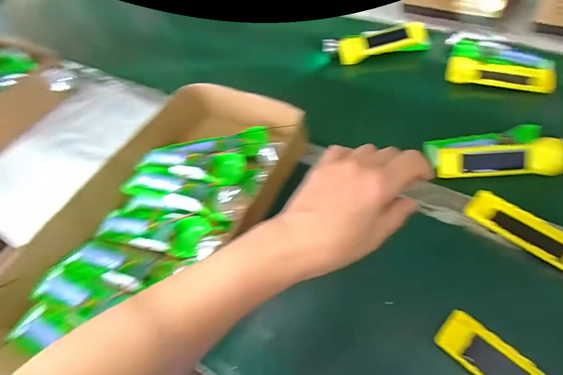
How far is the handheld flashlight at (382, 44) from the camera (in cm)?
65.2
